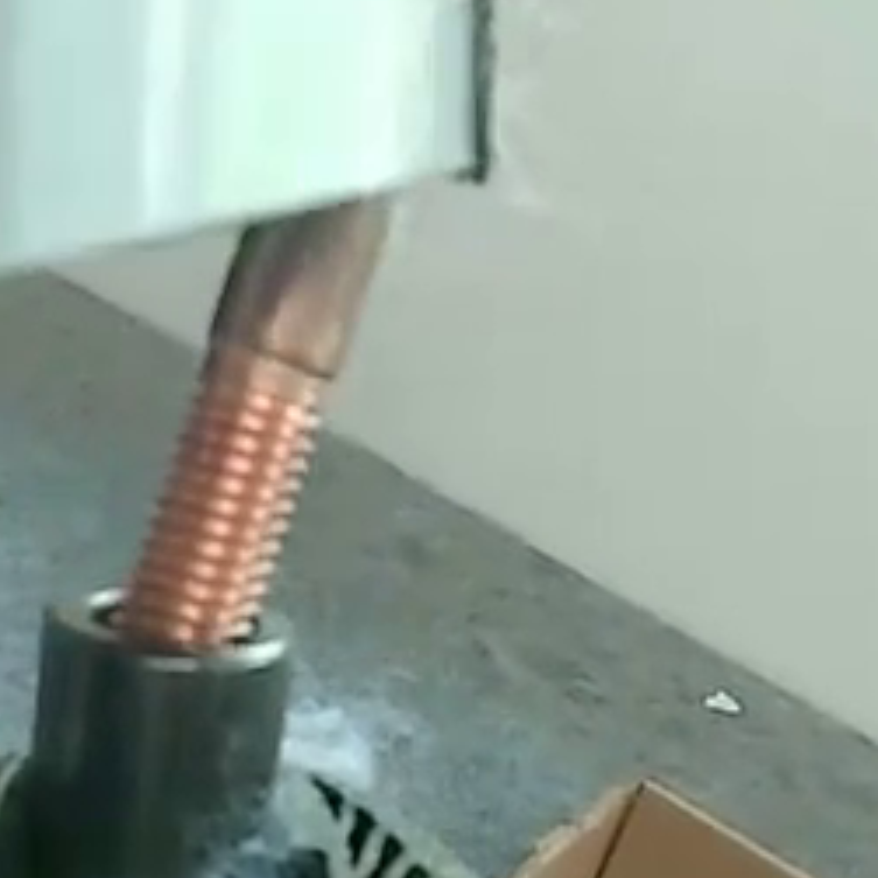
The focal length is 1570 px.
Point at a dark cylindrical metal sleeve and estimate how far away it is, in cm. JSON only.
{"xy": [141, 823], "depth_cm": 10.6}
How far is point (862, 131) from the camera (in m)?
0.429
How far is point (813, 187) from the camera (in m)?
0.440
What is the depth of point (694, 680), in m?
0.464
